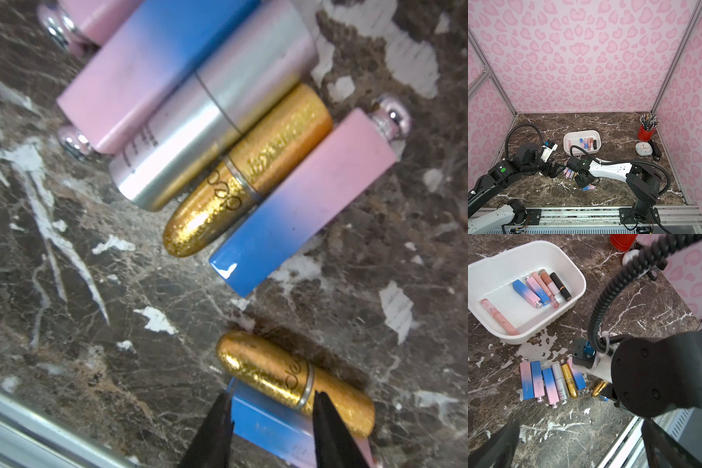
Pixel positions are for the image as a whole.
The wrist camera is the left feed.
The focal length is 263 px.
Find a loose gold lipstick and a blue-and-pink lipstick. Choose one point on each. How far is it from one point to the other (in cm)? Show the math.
Loose gold lipstick: pixel (275, 373), depth: about 10.9 cm
Blue-and-pink lipstick: pixel (264, 429), depth: about 11.3 cm
Gap in the image plane: about 2.5 cm
Depth gap = 11.3 - 10.9 = 0.4 cm
Straight-line distance = sqrt(gap in the image plane^2 + depth gap^2) = sqrt(2.5^2 + 0.4^2) = 2.5 cm
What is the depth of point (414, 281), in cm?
11.1
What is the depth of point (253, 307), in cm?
12.0
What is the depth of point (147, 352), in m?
0.131
